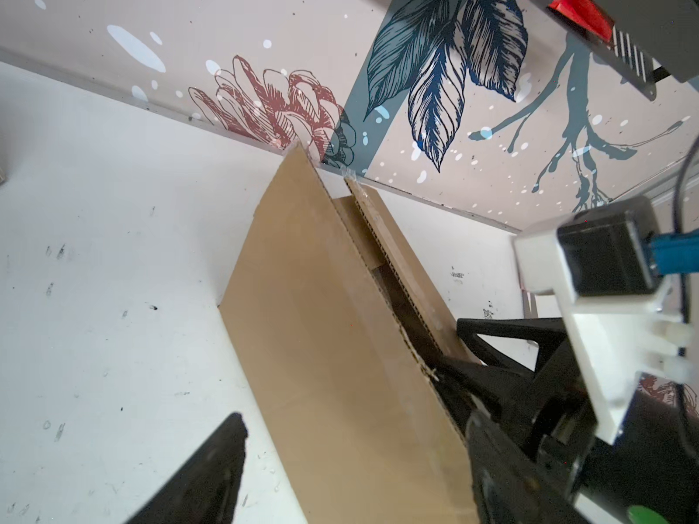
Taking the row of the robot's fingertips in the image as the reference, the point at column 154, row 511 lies below it.
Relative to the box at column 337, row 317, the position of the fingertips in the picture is lower.
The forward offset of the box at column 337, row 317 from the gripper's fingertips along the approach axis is 3in.
